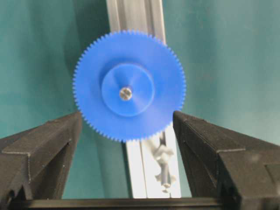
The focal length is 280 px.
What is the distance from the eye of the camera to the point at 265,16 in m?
0.327

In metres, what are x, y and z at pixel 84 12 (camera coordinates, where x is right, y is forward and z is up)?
(-0.063, 0.343, 0.112)

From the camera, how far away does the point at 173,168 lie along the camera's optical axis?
1.162 ft

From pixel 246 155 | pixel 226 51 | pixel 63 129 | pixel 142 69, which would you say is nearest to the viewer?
pixel 246 155

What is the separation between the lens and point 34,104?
0.378 meters

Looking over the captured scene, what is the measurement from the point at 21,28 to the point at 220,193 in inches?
13.27

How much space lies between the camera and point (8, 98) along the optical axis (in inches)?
14.89

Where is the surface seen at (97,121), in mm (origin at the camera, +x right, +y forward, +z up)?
(-43, 322, -21)

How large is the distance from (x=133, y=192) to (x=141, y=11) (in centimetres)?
23.1

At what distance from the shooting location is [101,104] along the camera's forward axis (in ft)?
1.035

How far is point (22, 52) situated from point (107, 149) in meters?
0.169

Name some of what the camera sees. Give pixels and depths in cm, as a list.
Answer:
- gear (130,85): 29.9 cm
- bracketed peg (164,168): 34.8 cm
- rail (136,18): 31.8 cm

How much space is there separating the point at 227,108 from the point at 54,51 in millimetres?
236

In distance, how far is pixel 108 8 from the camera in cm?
31.9

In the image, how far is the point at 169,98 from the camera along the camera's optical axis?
1.015ft

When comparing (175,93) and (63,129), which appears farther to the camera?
(175,93)

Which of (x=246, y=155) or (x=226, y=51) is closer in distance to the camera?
(x=246, y=155)

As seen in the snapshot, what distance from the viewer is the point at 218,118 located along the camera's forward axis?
1.202ft
